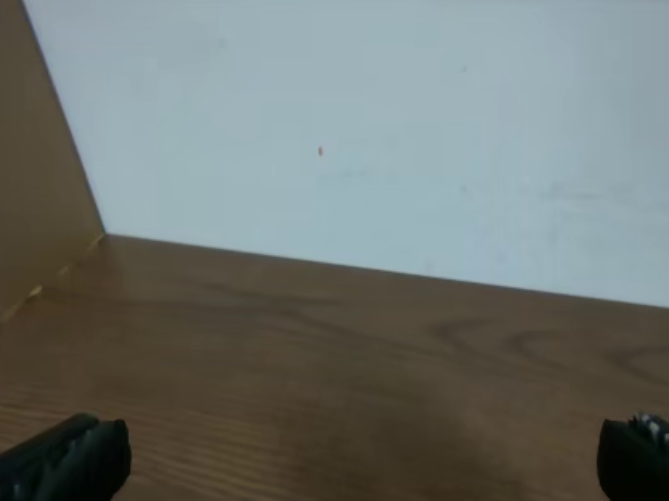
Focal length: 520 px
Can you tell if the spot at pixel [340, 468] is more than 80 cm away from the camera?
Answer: Nope
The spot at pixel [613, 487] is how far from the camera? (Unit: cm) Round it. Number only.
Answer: 8
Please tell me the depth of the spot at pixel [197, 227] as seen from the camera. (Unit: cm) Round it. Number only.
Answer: 77
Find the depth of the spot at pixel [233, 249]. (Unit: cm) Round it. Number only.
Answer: 78
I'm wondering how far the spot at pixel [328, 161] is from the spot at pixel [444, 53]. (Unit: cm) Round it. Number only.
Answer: 19
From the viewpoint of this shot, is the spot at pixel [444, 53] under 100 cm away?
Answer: Yep
